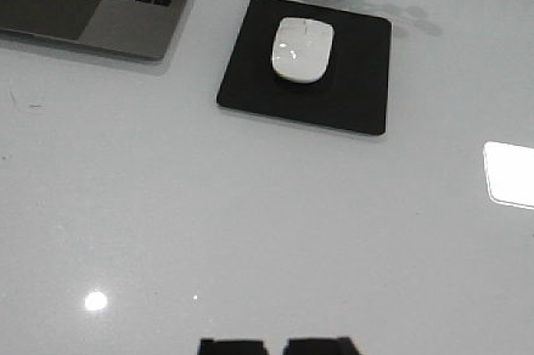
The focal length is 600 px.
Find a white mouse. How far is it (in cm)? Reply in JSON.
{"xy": [303, 39], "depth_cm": 61.6}
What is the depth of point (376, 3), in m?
0.722
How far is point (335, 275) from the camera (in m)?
0.456
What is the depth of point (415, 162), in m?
0.548
